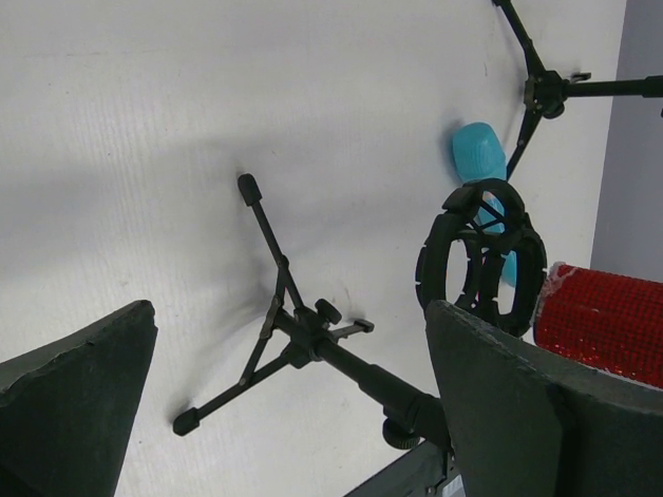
Prompt: What's the range from the camera to the point at (223,218)?
Response: 12.8 inches

Prompt: What's the range from the camera to the point at (16,194)?
Response: 9.5 inches

Prompt: What's the range from the camera to the point at (423,42)?
Response: 16.1 inches

